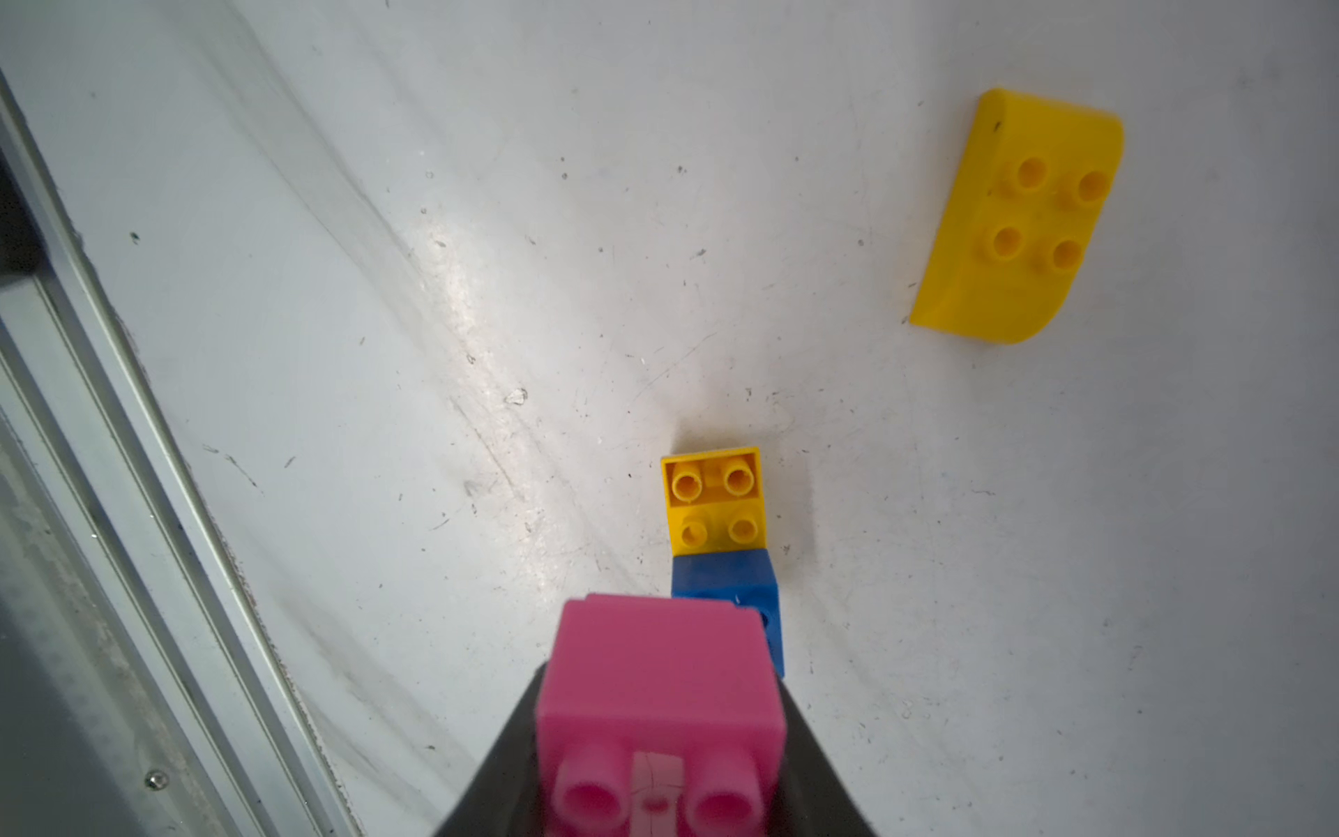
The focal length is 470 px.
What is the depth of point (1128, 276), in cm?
14.8
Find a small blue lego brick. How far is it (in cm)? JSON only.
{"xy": [727, 577], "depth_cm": 14.3}
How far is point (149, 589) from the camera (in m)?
0.195
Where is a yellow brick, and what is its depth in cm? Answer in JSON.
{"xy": [1043, 149], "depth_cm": 12.5}
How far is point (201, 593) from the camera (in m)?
0.195
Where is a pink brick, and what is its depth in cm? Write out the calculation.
Location: (657, 678)
Edges: (536, 715), (783, 715)
Size in the image = 783 − 536 = 247 px
Real size ≈ 3.4 cm
Depth = focal length × real size ÷ size in the image = 470 × 3.4 ÷ 247 = 6.5 cm
